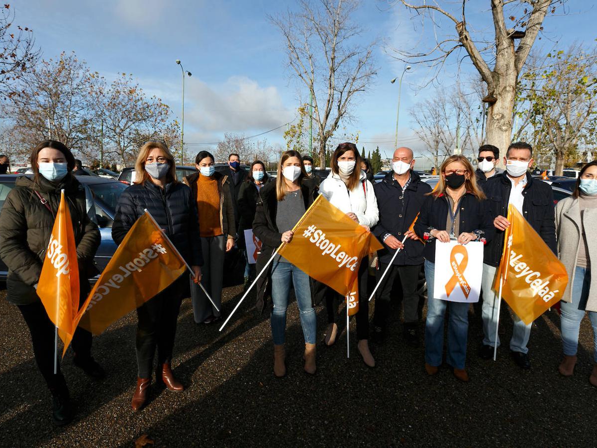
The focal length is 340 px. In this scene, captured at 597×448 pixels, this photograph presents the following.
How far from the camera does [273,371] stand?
10.5 feet

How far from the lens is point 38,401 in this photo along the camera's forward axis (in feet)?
9.28

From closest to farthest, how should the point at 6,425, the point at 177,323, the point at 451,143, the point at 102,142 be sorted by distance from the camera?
the point at 6,425
the point at 177,323
the point at 102,142
the point at 451,143

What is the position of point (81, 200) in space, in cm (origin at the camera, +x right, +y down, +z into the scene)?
(-170, -18, 276)

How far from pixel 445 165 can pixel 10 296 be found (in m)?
3.55

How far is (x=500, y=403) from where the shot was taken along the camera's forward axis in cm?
273

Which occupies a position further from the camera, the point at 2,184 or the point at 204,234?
the point at 2,184

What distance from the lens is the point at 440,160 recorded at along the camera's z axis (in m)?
55.2

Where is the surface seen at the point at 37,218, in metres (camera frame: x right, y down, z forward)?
(-1.83, -0.04, 2.48)

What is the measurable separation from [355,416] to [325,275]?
114 centimetres

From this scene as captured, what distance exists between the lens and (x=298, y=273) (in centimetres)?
306

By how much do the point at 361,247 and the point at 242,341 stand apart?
172cm

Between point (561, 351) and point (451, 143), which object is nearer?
point (561, 351)

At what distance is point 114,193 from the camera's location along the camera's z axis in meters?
5.30

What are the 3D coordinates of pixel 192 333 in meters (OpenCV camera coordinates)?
(-1.22, 1.26, 4.01)

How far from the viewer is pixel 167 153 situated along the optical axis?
2916 mm

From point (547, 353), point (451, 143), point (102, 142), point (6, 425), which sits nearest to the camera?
point (6, 425)

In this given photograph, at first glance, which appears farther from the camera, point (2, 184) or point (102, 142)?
point (102, 142)

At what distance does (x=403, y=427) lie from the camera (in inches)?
98.1

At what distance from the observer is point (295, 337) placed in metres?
3.90

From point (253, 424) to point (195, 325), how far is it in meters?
1.91

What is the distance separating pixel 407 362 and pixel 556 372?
53.6 inches

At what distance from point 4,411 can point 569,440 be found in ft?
13.7
